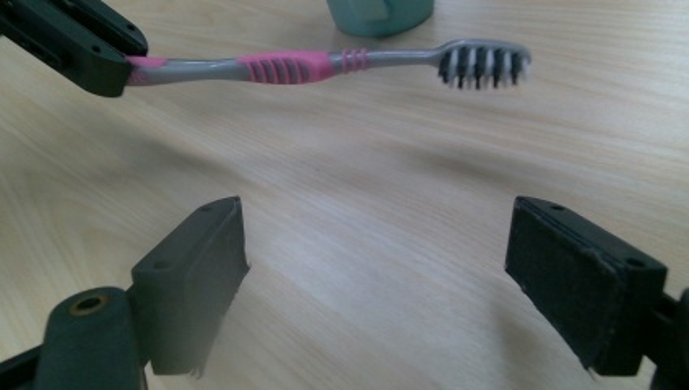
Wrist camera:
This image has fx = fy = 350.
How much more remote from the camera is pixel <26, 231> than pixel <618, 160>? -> Depth difference is 1.7 inches.
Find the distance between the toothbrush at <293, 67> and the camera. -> 5.2 inches from the camera.
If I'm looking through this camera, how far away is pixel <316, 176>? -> The depth is 6.4 inches.
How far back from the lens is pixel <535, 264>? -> 3.3 inches.
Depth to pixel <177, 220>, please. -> I'd estimate 6.5 inches.
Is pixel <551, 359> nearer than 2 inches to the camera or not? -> Nope.
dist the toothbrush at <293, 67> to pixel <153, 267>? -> My estimate is 3.7 inches.
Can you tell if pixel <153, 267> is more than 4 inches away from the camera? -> Nope.
